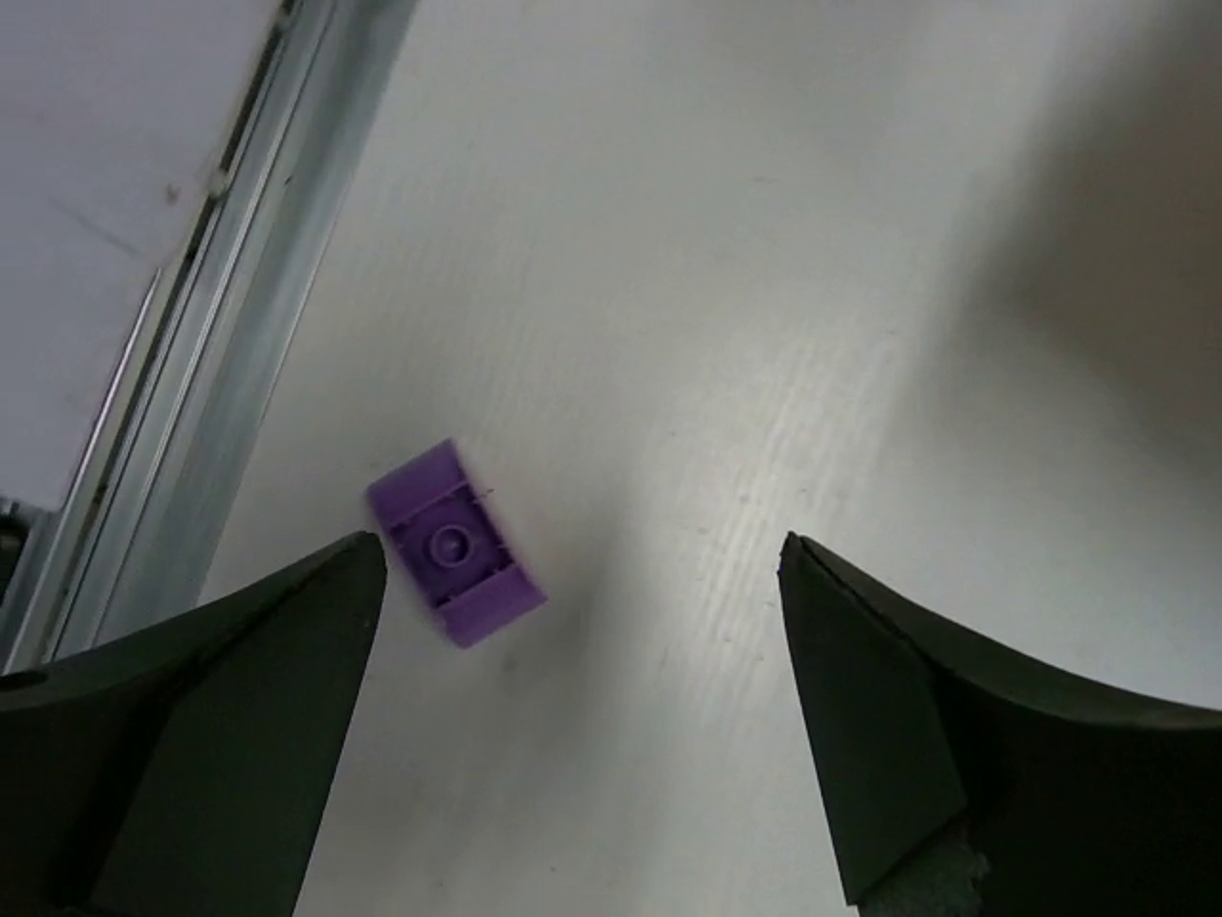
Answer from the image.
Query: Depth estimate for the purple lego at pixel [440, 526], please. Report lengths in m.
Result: Around 0.230 m.
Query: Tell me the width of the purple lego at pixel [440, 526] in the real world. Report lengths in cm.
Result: I'd put it at 2.9 cm.
